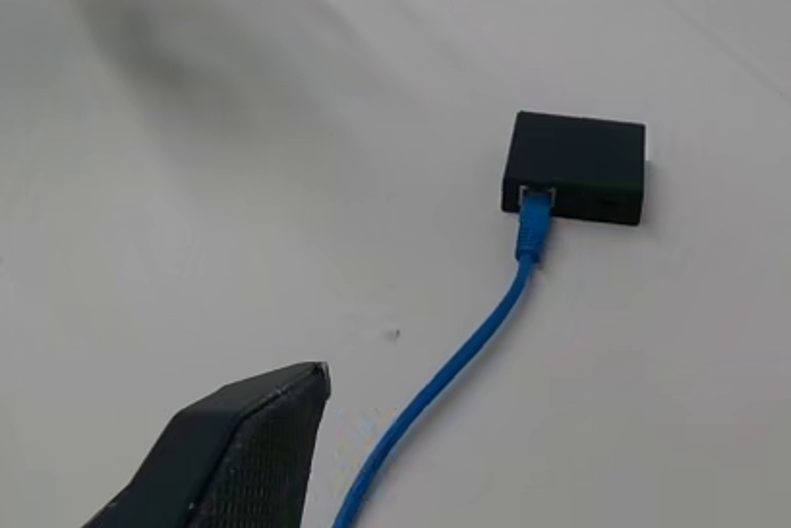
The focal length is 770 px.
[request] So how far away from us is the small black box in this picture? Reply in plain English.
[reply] Relative to the camera, the small black box sits at a depth of 292 millimetres.
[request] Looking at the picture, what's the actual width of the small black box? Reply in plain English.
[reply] The small black box is approximately 51 millimetres in width.
